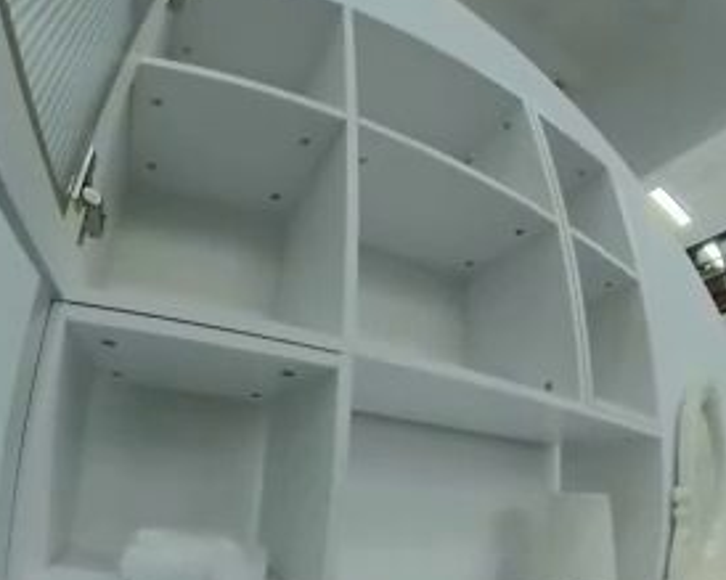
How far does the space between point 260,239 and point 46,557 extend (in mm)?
578

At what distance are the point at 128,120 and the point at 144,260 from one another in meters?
0.212

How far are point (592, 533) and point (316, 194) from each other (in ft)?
2.388

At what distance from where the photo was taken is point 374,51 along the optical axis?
0.786 metres

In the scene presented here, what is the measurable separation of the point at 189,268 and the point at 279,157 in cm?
22.2

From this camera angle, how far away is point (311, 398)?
428 millimetres

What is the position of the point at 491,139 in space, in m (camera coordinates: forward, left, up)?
(0.949, -0.294, 0.347)

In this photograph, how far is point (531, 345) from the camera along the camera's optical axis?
70.1 cm

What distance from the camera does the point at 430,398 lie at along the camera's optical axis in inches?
21.61

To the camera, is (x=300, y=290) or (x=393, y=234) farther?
(x=393, y=234)

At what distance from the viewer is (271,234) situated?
0.713 m

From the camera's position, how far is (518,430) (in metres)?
0.730

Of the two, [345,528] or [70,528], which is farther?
[345,528]

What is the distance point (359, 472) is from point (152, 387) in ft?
1.188

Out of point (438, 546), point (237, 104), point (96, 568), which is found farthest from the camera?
point (438, 546)

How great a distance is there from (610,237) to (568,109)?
3.532 ft

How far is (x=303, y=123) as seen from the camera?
0.555 m

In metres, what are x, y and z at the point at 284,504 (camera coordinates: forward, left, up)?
(0.420, 0.085, -0.252)

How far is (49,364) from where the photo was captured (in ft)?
0.842

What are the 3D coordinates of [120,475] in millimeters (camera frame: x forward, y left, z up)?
(428, 322, -238)

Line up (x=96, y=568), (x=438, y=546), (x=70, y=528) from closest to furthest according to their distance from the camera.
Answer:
(x=96, y=568), (x=70, y=528), (x=438, y=546)

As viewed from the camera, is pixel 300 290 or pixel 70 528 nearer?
pixel 70 528

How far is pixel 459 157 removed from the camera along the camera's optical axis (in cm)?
101.5
